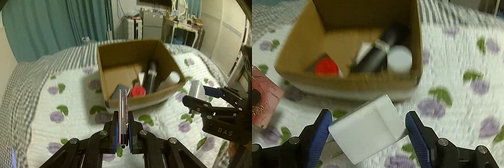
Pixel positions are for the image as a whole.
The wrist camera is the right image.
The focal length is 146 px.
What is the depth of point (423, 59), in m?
0.283
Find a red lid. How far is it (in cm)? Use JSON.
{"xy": [327, 67], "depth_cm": 21.5}
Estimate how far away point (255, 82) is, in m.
0.140
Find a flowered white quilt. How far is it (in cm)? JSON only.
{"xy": [475, 104], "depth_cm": 20.5}
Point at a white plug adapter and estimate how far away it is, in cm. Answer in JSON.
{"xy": [369, 128], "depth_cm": 10.0}
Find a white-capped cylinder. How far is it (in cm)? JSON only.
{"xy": [400, 59], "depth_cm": 17.8}
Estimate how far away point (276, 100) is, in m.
0.173
